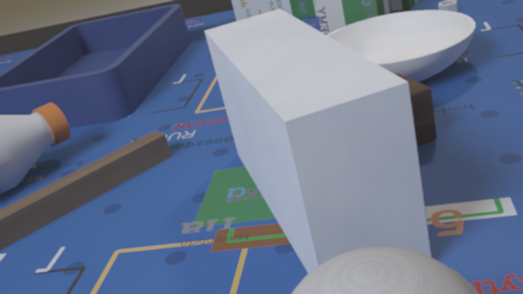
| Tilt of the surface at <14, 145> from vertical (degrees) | 12 |
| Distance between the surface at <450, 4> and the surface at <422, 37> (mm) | 100 |
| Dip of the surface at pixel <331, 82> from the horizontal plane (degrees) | 0 |
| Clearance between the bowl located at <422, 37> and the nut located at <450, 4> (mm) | 86 |
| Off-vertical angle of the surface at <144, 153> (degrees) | 0 |
